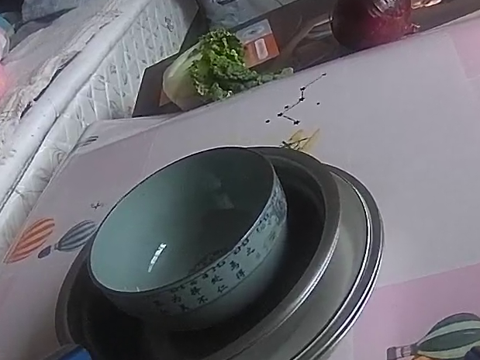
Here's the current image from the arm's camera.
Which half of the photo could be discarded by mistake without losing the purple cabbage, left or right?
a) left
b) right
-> a) left
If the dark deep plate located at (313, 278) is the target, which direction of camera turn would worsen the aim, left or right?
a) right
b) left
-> b) left
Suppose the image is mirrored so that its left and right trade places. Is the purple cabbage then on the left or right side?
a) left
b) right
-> a) left
